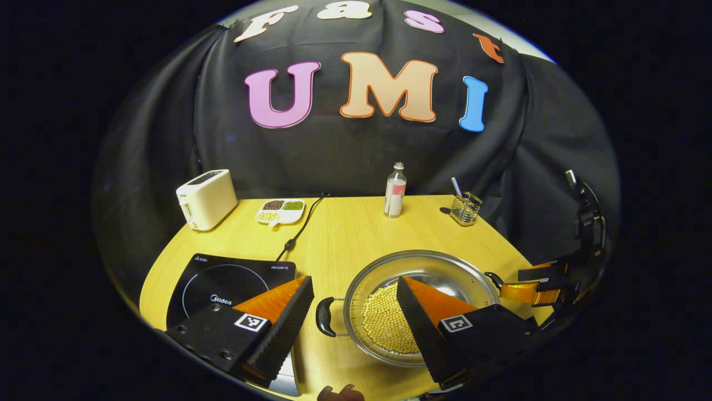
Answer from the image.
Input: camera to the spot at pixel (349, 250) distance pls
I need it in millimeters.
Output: 414
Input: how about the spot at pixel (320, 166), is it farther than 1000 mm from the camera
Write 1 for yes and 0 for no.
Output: 0
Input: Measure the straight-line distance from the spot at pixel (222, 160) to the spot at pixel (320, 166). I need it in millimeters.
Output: 461
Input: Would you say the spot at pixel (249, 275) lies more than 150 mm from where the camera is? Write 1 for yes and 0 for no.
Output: 1
